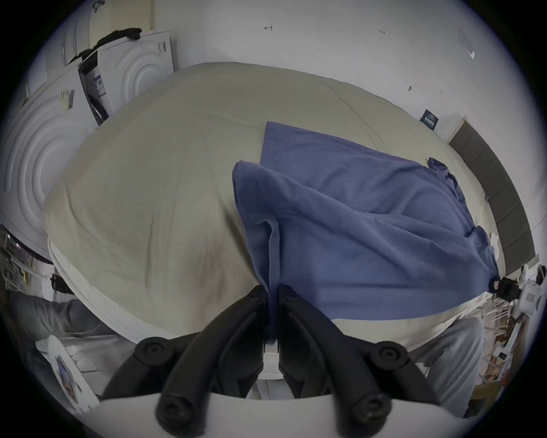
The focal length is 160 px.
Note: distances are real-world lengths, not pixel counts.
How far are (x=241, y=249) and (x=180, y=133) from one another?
0.809 ft

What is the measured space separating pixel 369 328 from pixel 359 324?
0.019 meters

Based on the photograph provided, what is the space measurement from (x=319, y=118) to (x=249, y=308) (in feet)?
1.209

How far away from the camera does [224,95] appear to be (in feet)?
1.062

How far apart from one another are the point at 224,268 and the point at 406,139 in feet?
2.013

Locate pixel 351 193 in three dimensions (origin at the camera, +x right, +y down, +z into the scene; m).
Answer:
(0.105, -0.036, 0.200)

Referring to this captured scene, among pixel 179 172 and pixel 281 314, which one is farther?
pixel 179 172

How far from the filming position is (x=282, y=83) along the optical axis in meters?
0.415

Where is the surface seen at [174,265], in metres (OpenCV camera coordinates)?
(-0.102, 0.047, 0.141)

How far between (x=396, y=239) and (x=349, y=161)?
0.142 m

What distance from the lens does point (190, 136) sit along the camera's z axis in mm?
231

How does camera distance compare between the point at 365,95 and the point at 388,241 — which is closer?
the point at 388,241

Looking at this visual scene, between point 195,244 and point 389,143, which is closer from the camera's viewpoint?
point 195,244

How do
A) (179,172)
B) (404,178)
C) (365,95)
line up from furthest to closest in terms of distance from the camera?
(365,95) → (404,178) → (179,172)

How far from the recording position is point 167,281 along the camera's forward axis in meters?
0.133

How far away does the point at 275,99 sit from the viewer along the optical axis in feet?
1.075

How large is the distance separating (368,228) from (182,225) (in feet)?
0.662

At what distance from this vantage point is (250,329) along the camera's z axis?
0.071 meters

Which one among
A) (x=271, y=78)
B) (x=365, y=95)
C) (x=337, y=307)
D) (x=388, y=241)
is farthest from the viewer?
(x=365, y=95)

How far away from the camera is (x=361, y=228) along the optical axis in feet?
0.494

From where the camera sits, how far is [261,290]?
0.101 meters

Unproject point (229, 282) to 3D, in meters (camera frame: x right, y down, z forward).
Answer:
(-0.042, 0.059, 0.142)

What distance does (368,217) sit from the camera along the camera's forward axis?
6.40 inches
